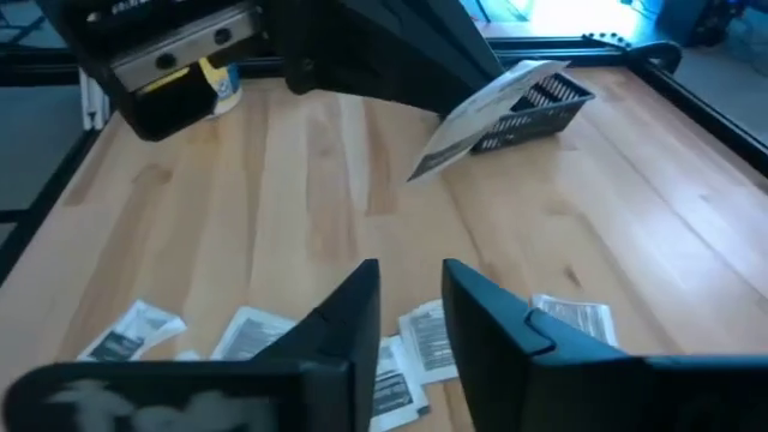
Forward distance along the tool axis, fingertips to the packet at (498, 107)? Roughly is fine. approx. 2 cm
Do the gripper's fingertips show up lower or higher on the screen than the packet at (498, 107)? lower
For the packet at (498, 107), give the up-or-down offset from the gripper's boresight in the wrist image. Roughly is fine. 4 cm up
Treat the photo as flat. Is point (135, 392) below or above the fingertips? below
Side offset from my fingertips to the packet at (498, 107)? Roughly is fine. 2 cm to the right
